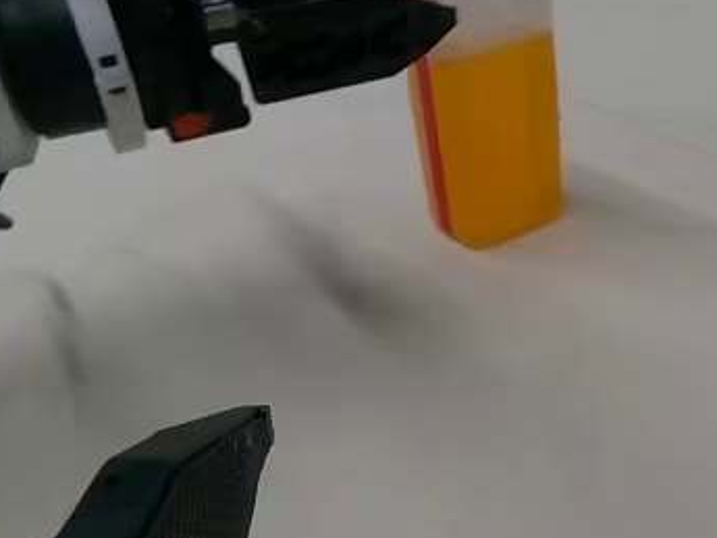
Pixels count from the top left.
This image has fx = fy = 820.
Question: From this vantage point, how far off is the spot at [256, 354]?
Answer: about 328 mm

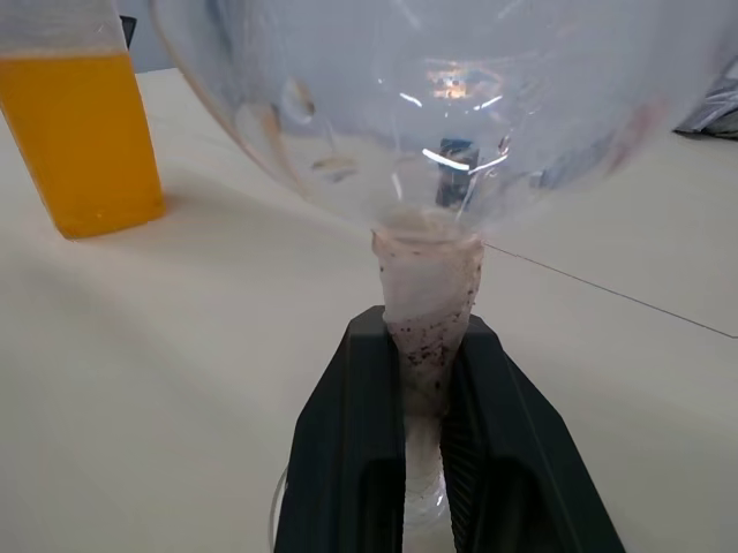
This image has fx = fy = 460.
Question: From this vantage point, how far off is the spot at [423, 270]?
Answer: about 65 mm

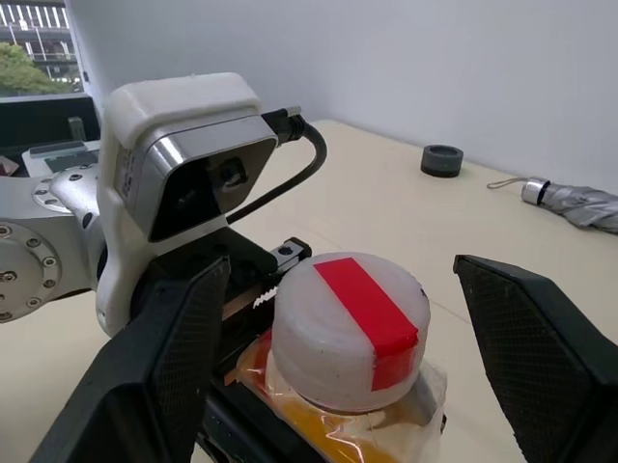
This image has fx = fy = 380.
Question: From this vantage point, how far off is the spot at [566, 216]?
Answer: about 493 mm

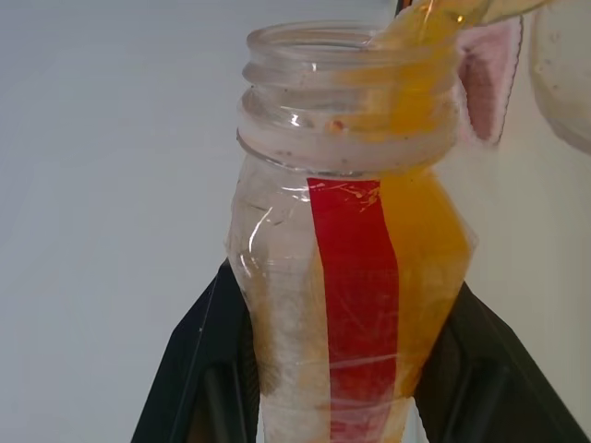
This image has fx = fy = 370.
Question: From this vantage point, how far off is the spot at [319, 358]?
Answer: about 67 mm

